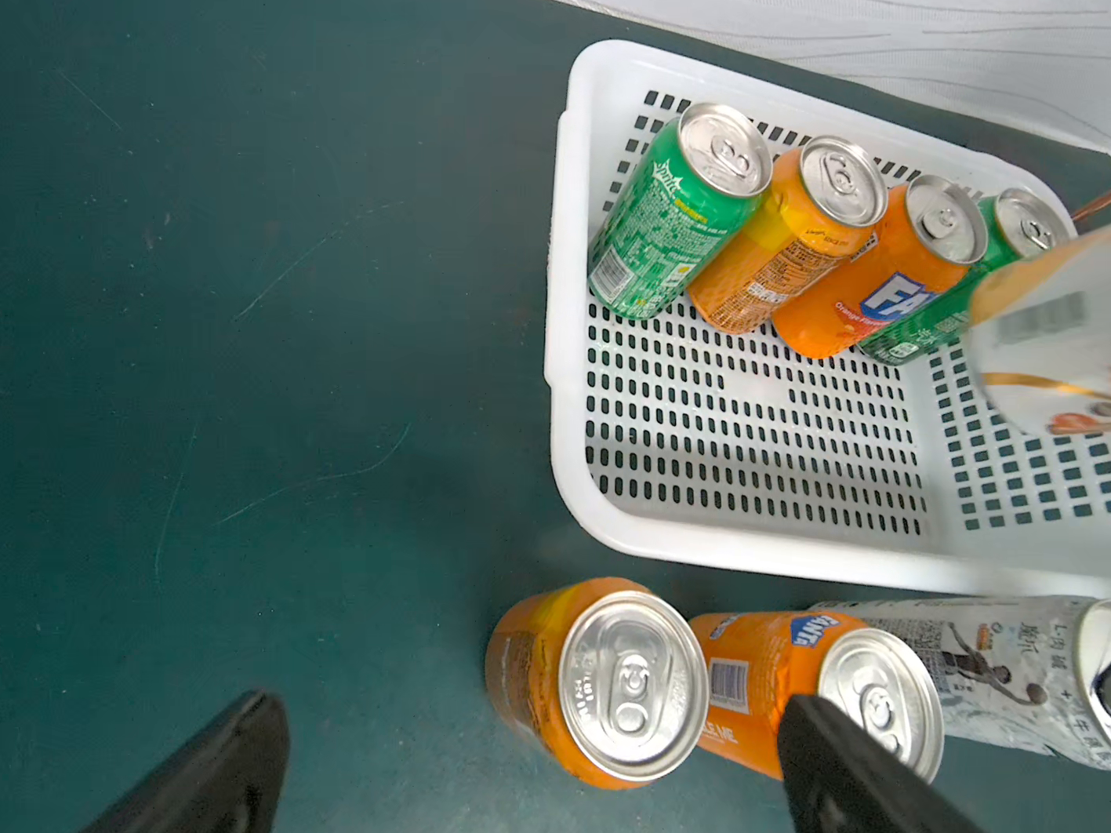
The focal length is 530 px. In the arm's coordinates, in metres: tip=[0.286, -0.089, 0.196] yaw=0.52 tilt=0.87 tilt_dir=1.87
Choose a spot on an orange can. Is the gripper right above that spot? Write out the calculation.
Orange can: at (597, 678)
Spot straight below the gripper: (440, 677)
Error right in the picture ~ 0.041 m
Error up in the picture ~ 0.003 m
Picture right, in the arm's axes = (cos(yaw), sin(yaw)) = (cos(0.52), sin(0.52)) = (0.868, 0.497)
Picture up, in the arm's axes = (-sin(yaw), cos(yaw)) = (-0.497, 0.868)
Move = error right * picture right + error up * picture up = 0.041 * (0.868, 0.497) + 0.003 * (-0.497, 0.868) = (0.034, 0.023) m
Goal = tip + move = (0.286, -0.089) + (0.034, 0.023) = (0.320, -0.066) m
Length of the move = sqrt(0.034**2 + 0.023**2) = 0.041 m
Lined up (within 0.02 m)? 0.041 >= 0.02, so no
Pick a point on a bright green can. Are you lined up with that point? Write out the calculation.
Bright green can: at (691, 198)
Spot straight below the gripper: (440, 677)
Error right in the picture ~ 0.100 m
Error up in the picture ~ 0.204 m
Picture right, in the arm's axes = (cos(yaw), sin(yaw)) = (cos(0.52), sin(0.52)) = (0.868, 0.497)
Picture up, in the arm's axes = (-sin(yaw), cos(yaw)) = (-0.497, 0.868)
Move = error right * picture right + error up * picture up = 0.100 * (0.868, 0.497) + 0.204 * (-0.497, 0.868) = (-0.015, 0.227) m
Goal = tip + move = (0.286, -0.089) + (-0.015, 0.227) = (0.271, 0.138) m
Length of the move = sqrt((-0.015)**2 + 0.227**2) = 0.227 m
Lined up (within 0.02 m)? 0.227 >= 0.02, so no
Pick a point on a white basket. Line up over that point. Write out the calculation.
White basket: at (863, 475)
Spot straight below the gripper: (440, 677)
Error right in the picture ~ 0.280 m
Error up in the picture ~ 0.113 m
Picture right, in the arm's axes = (cos(yaw), sin(yaw)) = (cos(0.52), sin(0.52)) = (0.868, 0.497)
Picture up, in the arm's axes = (-sin(yaw), cos(yaw)) = (-0.497, 0.868)
Move = error right * picture right + error up * picture up = 0.280 * (0.868, 0.497) + 0.113 * (-0.497, 0.868) = (0.187, 0.237) m
Goal = tip + move = (0.286, -0.089) + (0.187, 0.237) = (0.473, 0.148) m
Length of the move = sqrt(0.187**2 + 0.237**2) = 0.302 m
Already lined up (within 0.02 m)? 0.302 >= 0.02, so no
